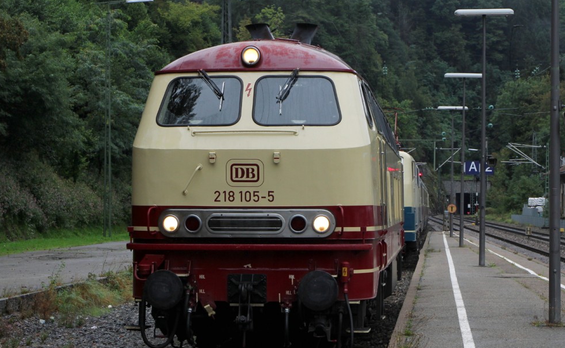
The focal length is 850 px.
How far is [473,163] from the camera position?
35.2 meters

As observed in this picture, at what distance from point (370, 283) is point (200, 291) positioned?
1618 millimetres

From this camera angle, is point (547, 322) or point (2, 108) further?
point (2, 108)

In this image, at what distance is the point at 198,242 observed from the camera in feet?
26.4

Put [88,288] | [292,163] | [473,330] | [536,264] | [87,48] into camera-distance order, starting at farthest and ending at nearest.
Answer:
1. [87,48]
2. [536,264]
3. [88,288]
4. [473,330]
5. [292,163]

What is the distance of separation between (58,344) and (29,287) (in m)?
4.03

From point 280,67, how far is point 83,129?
1285 inches

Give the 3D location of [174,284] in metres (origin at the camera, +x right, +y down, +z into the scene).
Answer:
(-0.99, 1.02, 7.82)

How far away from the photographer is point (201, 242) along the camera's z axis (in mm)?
8035

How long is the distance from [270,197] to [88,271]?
11659 millimetres

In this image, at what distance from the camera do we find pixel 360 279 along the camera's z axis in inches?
315

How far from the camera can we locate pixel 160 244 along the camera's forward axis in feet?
26.4

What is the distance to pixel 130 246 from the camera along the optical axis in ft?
26.6

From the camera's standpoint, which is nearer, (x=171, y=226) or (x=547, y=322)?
(x=171, y=226)

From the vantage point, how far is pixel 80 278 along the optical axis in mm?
16690

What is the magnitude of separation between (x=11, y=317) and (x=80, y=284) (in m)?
2.64

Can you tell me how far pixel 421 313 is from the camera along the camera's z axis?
41.8ft

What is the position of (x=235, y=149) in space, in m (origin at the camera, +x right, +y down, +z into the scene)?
(-0.45, -0.23, 8.11)

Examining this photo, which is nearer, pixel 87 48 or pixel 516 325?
pixel 516 325

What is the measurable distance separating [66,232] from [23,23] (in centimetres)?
874

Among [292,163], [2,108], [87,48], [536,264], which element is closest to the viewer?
[292,163]

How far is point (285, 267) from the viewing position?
7974mm

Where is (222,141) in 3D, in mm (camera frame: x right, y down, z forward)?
(-582, -309, 8188)
